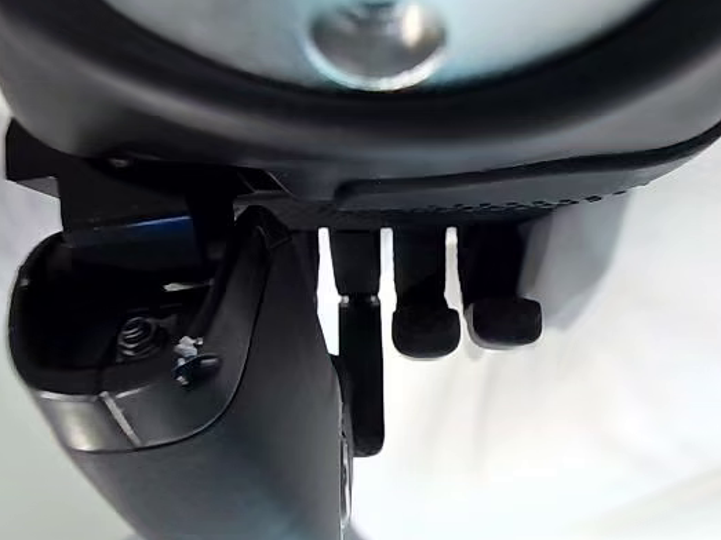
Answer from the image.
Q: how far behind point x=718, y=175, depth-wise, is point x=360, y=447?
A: 4.8 cm.
